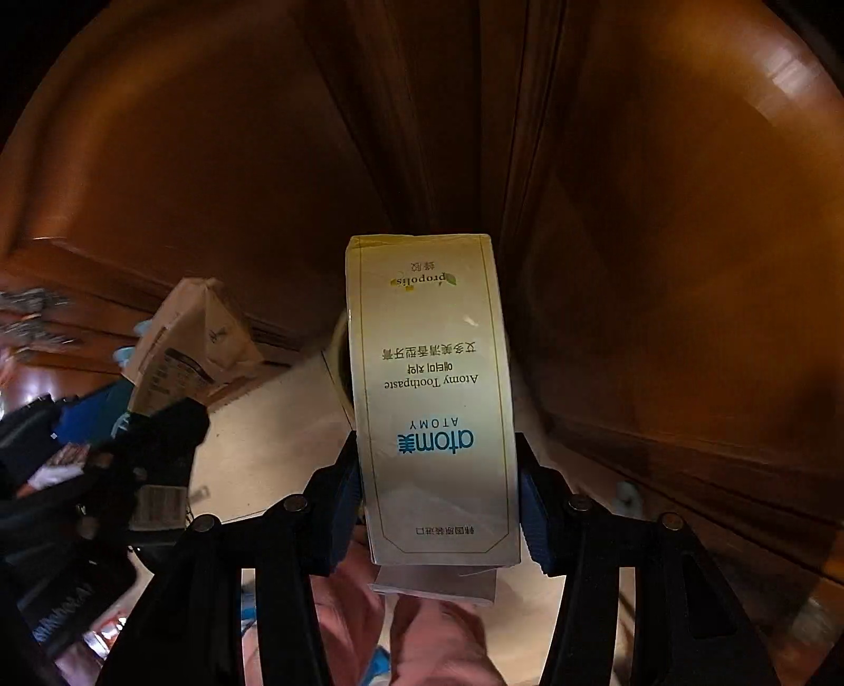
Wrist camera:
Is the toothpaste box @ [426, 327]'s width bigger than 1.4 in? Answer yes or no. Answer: Yes
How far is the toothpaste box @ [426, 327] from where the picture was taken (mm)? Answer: 103
